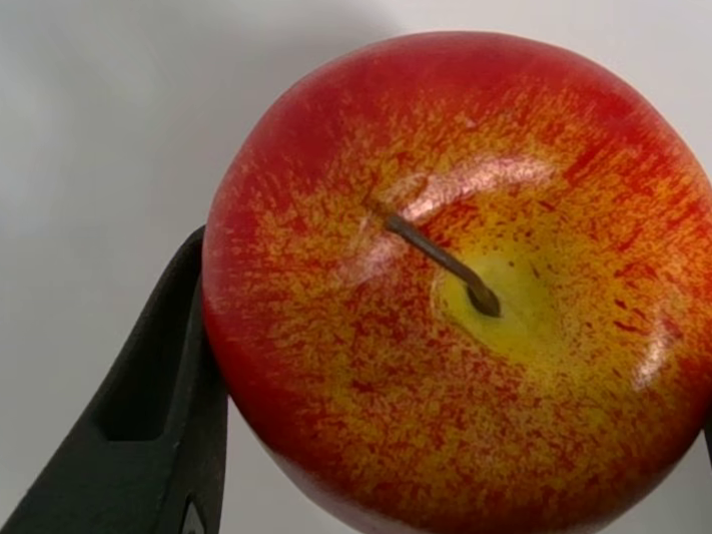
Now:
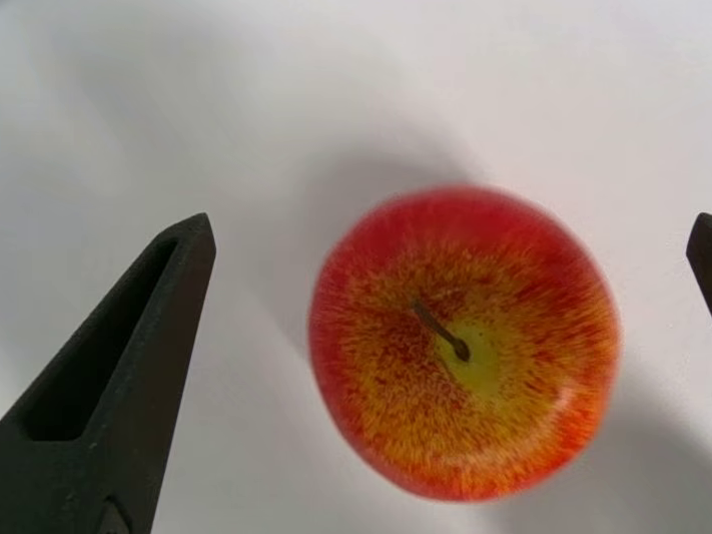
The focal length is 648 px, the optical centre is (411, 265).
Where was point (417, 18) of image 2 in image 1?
out of view
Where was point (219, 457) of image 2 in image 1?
hidden
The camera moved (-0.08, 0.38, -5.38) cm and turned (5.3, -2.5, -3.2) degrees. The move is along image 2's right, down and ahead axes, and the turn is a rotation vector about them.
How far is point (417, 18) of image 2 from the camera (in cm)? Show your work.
Match in image 1: out of view, so can't triangulate
Depth ~ 23.8 cm
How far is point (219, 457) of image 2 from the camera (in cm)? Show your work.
Match in image 1: hidden, so can't triangulate
Depth ~ 22.7 cm
